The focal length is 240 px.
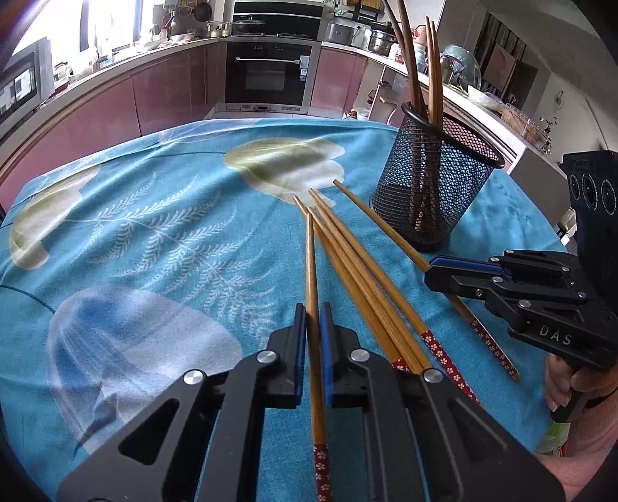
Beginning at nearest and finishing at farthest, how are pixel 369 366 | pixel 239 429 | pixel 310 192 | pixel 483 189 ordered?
pixel 239 429, pixel 369 366, pixel 310 192, pixel 483 189

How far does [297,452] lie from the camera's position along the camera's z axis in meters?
0.09

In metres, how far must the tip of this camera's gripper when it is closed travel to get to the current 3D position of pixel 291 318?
0.01

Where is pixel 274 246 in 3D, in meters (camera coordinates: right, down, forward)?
(-0.025, -0.002, 0.164)

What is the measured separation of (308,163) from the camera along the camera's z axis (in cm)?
23.4

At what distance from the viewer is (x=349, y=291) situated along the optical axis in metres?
0.15

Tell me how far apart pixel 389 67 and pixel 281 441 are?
172.3cm

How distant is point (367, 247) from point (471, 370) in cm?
12.6

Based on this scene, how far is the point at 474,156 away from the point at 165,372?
216mm

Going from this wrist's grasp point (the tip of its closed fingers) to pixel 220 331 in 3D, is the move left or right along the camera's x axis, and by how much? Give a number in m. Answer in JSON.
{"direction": "left", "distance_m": 0.050}

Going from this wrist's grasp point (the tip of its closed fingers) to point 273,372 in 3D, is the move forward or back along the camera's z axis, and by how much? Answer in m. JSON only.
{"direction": "back", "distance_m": 0.056}

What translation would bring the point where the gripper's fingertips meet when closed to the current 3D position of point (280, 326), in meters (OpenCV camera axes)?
(-0.017, 0.009, 0.000)

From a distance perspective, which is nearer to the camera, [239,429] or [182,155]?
[239,429]

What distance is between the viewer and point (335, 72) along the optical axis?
174.2 cm

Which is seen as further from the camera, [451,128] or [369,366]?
[451,128]

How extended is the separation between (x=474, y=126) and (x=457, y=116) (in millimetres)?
104

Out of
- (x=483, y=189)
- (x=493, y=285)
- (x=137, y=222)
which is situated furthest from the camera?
(x=483, y=189)

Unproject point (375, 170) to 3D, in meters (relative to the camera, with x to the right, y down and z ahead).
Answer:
(0.072, -0.088, 0.249)

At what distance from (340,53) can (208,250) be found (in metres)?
2.29

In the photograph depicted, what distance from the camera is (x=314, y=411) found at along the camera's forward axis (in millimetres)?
98

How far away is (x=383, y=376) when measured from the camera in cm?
6.8

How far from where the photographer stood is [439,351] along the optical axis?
129 millimetres

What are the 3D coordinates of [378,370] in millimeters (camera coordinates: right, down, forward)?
(23, 41, 71)

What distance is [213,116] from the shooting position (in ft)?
6.07

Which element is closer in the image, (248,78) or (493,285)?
(493,285)

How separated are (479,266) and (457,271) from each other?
0.056 feet

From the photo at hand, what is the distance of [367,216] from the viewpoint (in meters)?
0.20
